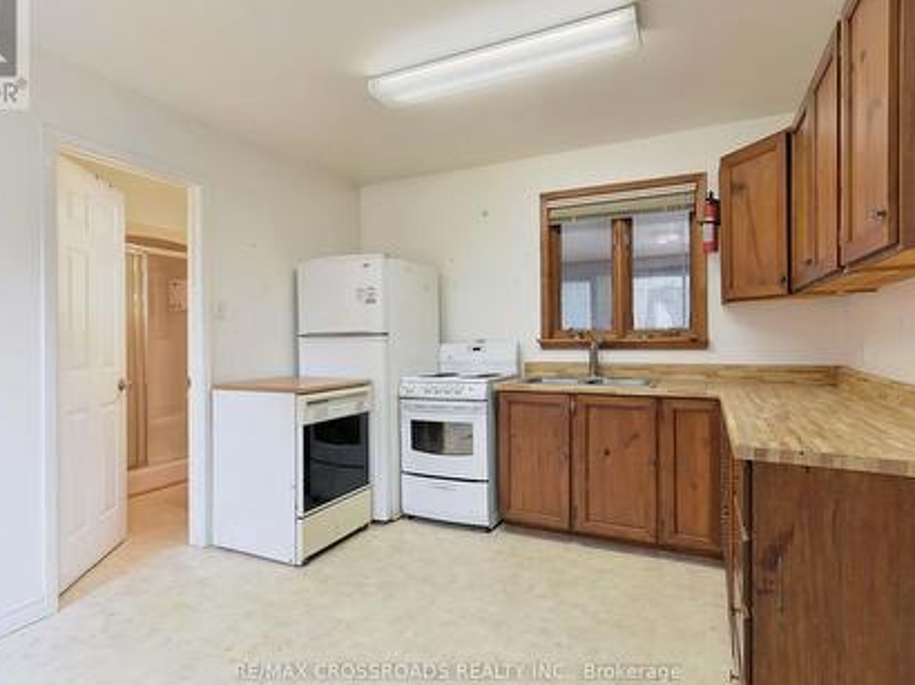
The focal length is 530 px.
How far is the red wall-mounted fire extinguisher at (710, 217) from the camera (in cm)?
321.9
